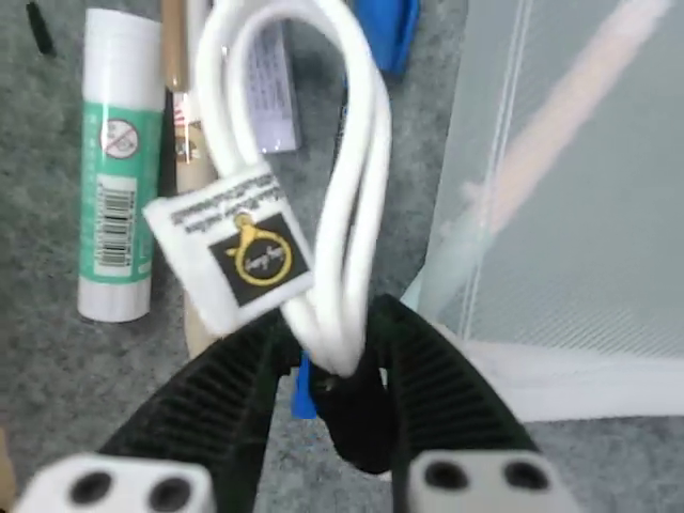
What's the depth to pixel (x=638, y=425)?
approx. 155 mm
Depth to pixel (x=448, y=249), please.
approx. 144 mm
Which has the lower depth value, pixel (x=499, y=164) or pixel (x=631, y=488)?
pixel (x=499, y=164)
How far is pixel (x=638, y=425) from pixel (x=631, y=488)?
approx. 24 mm
Less than 300 mm from the camera: is that where pixel (x=199, y=346) is? True or false?
true
Tell me the distance from the viewpoint to pixel (x=103, y=83).
approx. 121 mm
What's the as-the-crow-flies distance from pixel (x=448, y=249) to pixel (x=499, y=164)?
approx. 28 mm
Say the depth of pixel (x=440, y=367).
approx. 101 mm
